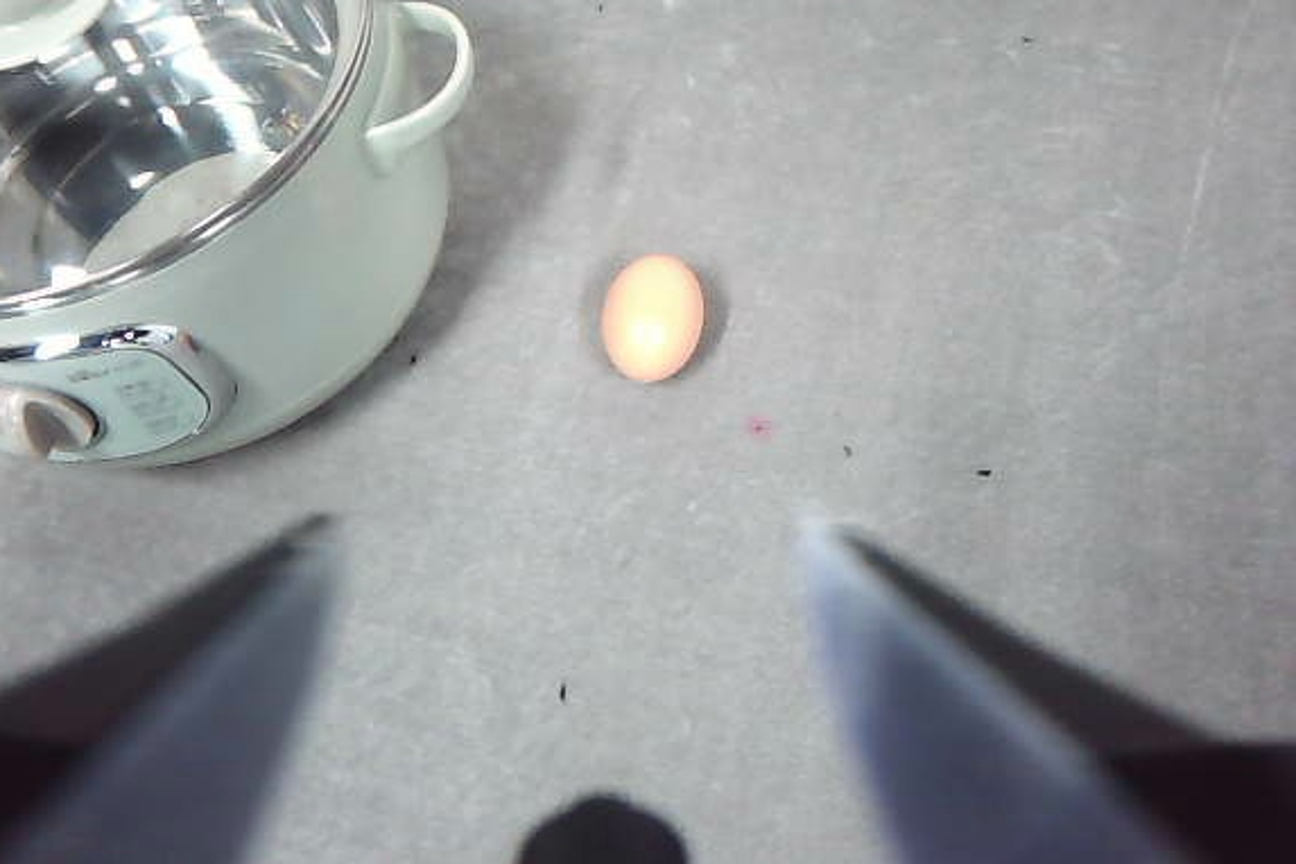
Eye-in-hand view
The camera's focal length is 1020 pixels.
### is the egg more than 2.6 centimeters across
yes

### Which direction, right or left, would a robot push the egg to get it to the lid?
left

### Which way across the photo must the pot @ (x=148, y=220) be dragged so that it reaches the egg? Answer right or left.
right

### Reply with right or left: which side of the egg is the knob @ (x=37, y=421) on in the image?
left

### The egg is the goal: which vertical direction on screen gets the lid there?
down

